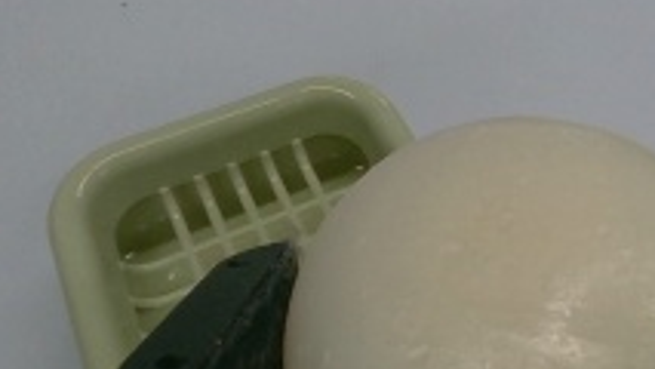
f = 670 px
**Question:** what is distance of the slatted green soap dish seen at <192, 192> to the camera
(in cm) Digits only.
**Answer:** 17.8

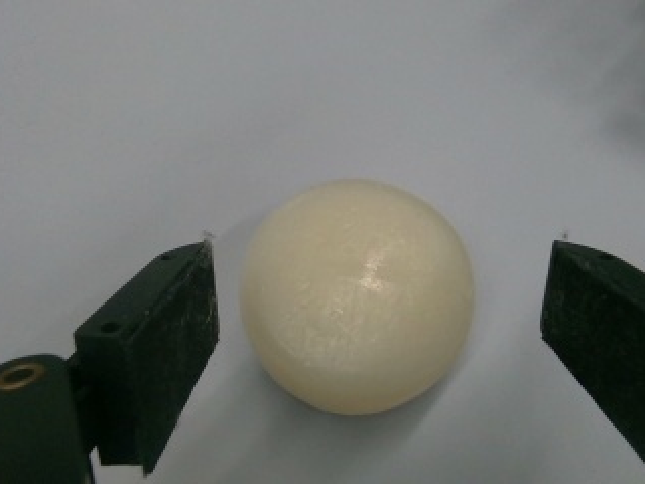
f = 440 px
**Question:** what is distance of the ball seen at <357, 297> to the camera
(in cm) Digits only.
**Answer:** 11.2

